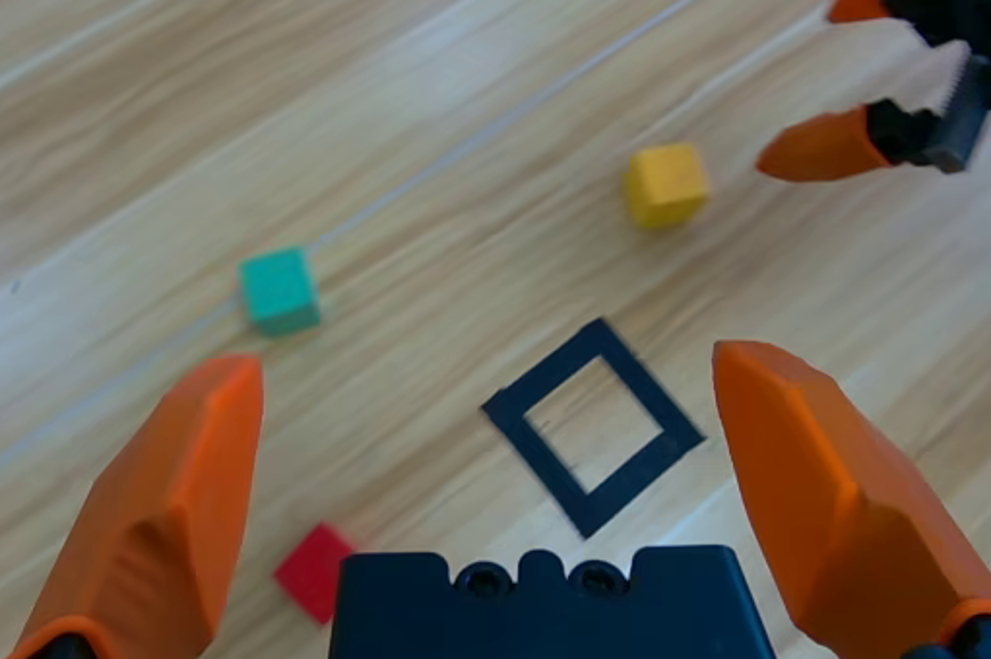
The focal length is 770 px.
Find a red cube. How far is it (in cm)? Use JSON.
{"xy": [309, 574], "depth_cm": 41.1}
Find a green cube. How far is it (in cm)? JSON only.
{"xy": [278, 287], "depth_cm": 46.3}
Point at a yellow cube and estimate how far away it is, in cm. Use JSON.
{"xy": [666, 183], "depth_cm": 48.9}
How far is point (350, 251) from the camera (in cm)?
51.5
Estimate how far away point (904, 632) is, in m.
0.09
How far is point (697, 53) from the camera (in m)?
0.57
